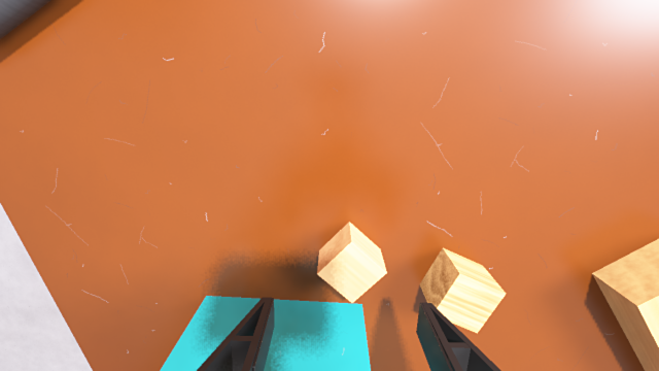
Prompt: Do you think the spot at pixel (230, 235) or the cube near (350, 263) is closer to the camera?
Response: cube near (350, 263)

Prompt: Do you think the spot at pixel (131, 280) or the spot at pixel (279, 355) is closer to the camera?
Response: spot at pixel (279, 355)

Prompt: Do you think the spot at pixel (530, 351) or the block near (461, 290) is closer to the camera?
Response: block near (461, 290)

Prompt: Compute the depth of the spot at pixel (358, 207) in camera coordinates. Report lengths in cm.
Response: 16.5

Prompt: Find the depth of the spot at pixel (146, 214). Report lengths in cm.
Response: 16.8

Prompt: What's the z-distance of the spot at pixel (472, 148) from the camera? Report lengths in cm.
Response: 15.5

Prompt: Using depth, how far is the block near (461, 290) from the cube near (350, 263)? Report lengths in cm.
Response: 5.3

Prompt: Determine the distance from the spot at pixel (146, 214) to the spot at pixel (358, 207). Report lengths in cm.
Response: 11.1

